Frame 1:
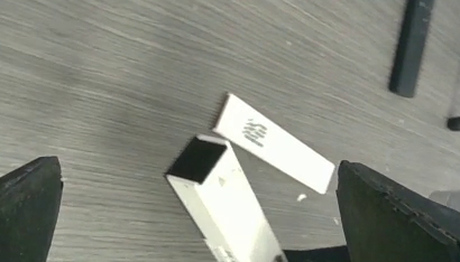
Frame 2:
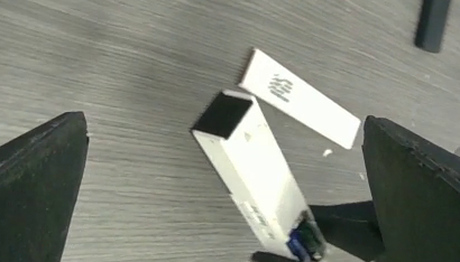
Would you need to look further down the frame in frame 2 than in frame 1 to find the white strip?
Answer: no
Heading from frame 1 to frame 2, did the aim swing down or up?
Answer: down
